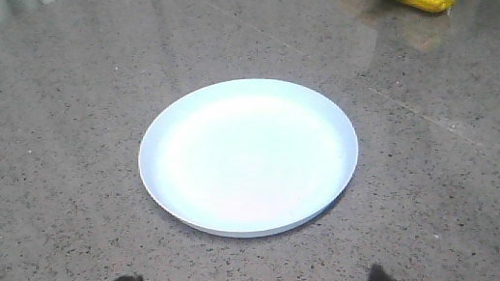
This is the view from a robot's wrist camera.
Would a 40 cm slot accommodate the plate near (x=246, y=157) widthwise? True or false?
True.
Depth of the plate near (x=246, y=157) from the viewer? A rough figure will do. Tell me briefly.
The distance between the lens and the plate near (x=246, y=157) is 41 cm.
